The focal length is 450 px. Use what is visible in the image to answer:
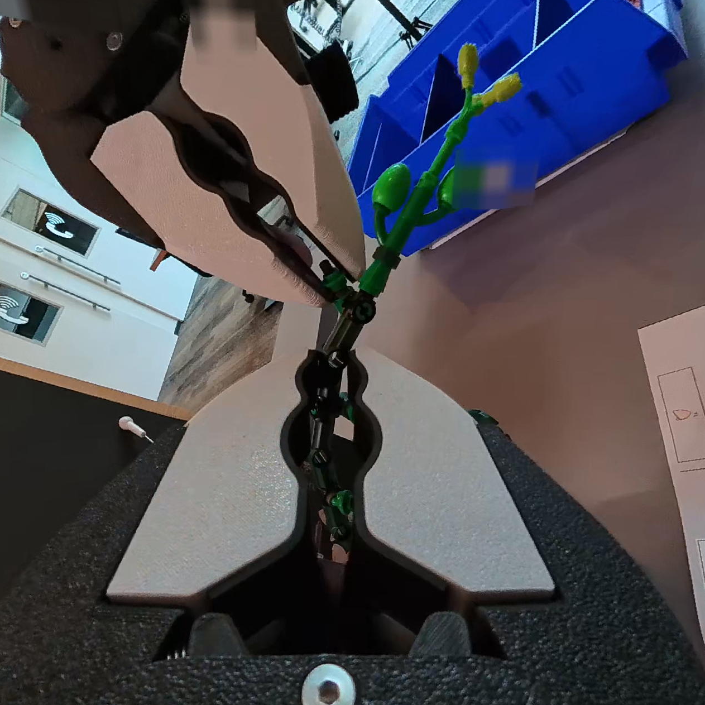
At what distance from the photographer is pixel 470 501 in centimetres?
7.7

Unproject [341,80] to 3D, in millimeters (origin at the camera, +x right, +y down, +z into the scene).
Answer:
(-5, -87, 154)

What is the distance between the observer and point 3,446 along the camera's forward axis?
0.304 meters

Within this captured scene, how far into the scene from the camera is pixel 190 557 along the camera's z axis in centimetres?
6.6

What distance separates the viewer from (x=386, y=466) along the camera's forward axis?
84 millimetres

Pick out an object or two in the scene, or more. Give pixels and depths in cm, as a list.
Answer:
- lego flower stem [408, 206]: 13.0 cm

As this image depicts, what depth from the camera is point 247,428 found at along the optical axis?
0.093 m

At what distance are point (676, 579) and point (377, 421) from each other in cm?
22.8

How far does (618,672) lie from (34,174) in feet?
19.897

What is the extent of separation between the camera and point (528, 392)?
1.132ft

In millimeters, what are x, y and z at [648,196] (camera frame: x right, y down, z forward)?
(208, -107, 340)

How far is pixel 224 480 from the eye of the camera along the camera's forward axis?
0.080 meters

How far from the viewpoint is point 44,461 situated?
0.311 metres

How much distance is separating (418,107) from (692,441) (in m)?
0.491

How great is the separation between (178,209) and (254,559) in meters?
0.112
